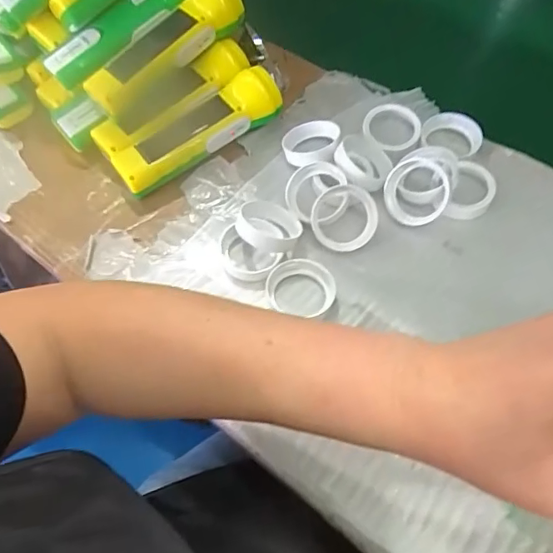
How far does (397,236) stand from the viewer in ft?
1.409

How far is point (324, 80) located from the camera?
529 mm

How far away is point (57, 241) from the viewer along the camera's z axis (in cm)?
44.9

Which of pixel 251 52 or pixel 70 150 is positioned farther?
pixel 251 52

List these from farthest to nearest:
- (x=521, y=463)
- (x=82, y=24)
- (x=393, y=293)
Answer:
(x=82, y=24)
(x=393, y=293)
(x=521, y=463)

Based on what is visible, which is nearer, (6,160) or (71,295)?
(71,295)

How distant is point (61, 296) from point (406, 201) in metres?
0.290

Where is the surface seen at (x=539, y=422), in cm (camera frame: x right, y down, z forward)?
(9.7, 5.4, 19.0)

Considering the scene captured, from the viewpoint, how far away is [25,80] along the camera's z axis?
509mm

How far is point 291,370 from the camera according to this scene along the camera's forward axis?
0.789 ft

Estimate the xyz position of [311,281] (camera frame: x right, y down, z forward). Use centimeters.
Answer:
(2.8, 0.4, 40.9)

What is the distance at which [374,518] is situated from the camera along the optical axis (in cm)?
32.9

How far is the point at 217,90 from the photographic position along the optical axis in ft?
1.597

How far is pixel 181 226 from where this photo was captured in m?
0.450

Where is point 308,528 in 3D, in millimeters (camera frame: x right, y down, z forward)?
(29, 225, 459)

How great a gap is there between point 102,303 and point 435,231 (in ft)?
0.922

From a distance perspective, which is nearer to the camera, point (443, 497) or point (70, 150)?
point (443, 497)

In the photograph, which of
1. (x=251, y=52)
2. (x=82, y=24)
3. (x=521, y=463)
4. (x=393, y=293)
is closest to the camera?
(x=521, y=463)

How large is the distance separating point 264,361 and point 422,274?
0.706 ft

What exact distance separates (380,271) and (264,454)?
0.549 ft

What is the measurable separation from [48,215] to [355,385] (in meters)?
0.349

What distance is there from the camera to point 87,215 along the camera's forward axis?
0.459 metres

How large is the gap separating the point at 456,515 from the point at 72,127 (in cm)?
44.8
